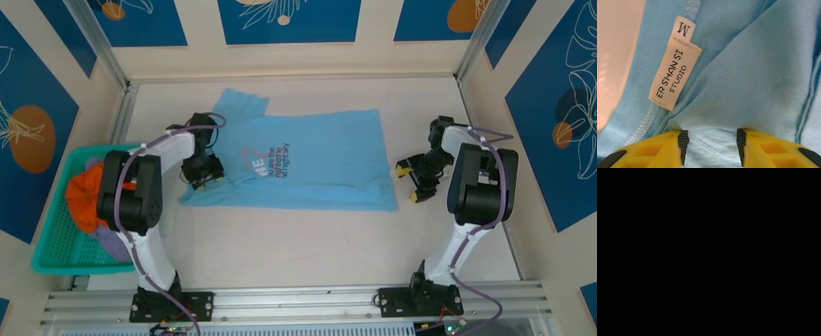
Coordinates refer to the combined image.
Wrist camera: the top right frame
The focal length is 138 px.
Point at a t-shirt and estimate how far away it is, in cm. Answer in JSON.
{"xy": [754, 80], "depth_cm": 7.7}
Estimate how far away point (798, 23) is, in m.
0.07
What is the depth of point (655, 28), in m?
0.07
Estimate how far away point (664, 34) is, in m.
0.07
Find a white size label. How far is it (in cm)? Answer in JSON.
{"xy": [683, 28], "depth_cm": 6.9}
